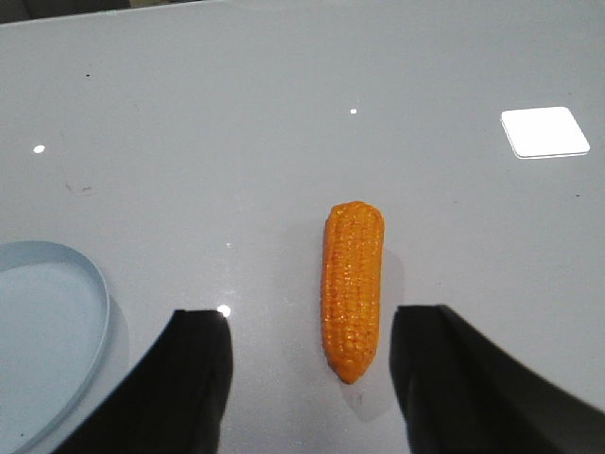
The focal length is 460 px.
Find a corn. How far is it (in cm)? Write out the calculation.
Pixel: (354, 235)
Edge pixels: (346, 382), (355, 202)
Apparent size = sqrt((355 - 346)**2 + (382 - 202)**2) = 180 px
Real size ~ 13.3 cm
Distance from the camera = focal length * real size / apparent size = 460 * 13.3 / 180 = 34.0 cm
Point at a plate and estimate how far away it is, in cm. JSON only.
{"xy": [53, 290], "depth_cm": 38.2}
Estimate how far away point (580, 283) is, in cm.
34.2
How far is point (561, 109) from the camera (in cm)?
46.9
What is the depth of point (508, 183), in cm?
41.1
